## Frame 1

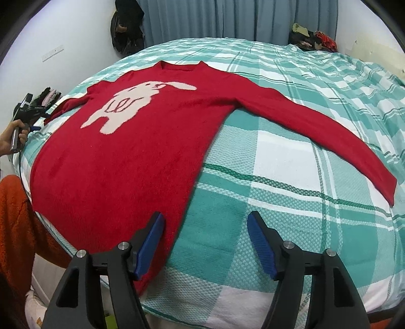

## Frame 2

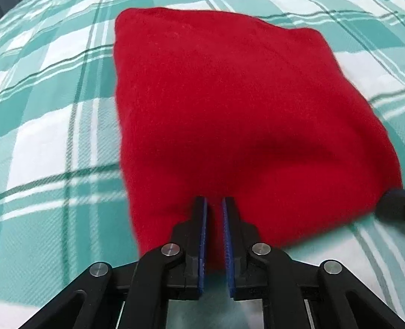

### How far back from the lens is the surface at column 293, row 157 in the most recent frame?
0.131 m.

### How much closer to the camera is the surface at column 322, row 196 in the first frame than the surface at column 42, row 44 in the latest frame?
0.181 m.

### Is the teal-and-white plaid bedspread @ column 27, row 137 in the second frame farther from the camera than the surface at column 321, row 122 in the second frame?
Yes.

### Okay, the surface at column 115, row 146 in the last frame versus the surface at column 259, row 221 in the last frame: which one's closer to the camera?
The surface at column 259, row 221 in the last frame.

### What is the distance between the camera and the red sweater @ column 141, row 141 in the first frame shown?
0.171 m.

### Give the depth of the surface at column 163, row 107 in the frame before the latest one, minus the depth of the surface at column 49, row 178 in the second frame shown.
0.051 m.

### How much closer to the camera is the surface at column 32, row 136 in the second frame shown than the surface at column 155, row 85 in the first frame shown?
0.086 m.

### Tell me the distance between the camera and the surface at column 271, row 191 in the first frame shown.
0.138 m.

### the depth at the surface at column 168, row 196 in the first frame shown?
0.135 m.

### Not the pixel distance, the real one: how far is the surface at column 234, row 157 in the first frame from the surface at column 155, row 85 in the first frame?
0.254 m.

